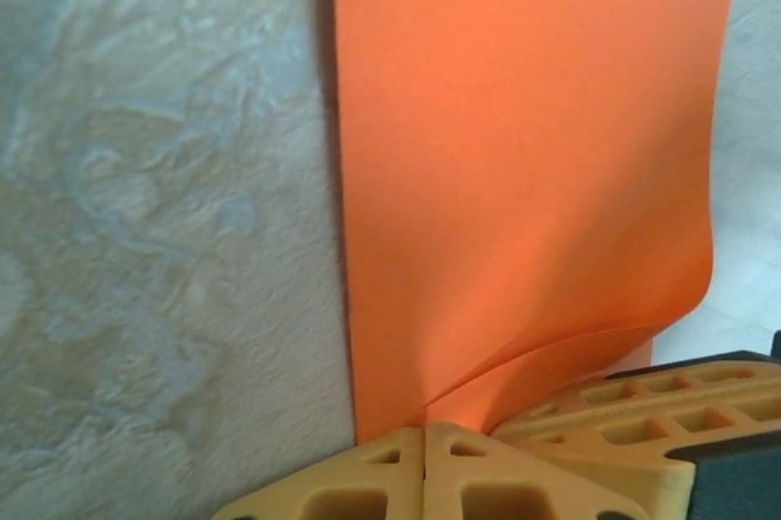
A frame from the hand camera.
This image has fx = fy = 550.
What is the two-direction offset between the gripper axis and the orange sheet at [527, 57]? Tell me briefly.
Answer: Move the gripper 1.5 cm right and 6.2 cm up.
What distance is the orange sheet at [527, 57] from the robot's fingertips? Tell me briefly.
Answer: It measures 6.5 cm.
